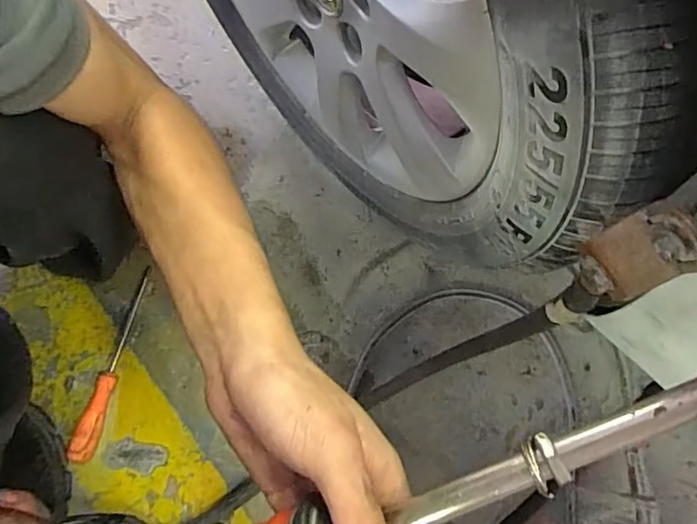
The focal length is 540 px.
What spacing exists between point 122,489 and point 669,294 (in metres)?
0.68

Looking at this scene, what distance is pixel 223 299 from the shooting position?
0.31 metres

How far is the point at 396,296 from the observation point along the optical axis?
2.489 ft

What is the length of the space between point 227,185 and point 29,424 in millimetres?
560

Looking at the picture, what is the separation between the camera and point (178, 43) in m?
0.84

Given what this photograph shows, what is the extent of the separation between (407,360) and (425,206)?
0.790 feet

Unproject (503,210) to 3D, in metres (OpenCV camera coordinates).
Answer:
(0.121, -0.040, 0.417)

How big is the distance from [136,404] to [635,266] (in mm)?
653

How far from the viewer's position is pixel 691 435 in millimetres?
721

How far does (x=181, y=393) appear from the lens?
0.73m

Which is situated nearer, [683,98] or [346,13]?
[683,98]

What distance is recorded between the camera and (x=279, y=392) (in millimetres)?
256

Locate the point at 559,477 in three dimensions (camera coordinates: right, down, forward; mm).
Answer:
(88, 90, 223)

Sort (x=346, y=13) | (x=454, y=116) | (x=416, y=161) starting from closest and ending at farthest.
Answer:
(x=454, y=116)
(x=346, y=13)
(x=416, y=161)

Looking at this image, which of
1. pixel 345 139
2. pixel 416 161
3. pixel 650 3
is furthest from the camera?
pixel 345 139

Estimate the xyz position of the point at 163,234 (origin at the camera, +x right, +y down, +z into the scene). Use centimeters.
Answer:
(-12.0, -1.8, 35.4)

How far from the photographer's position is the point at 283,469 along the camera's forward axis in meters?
0.29

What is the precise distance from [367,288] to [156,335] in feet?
0.97

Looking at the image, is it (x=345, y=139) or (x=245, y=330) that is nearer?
(x=245, y=330)

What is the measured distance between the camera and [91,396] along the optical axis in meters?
0.72

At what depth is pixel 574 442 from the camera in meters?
0.23

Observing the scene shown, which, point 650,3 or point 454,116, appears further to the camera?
point 454,116

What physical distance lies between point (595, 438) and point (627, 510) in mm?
593
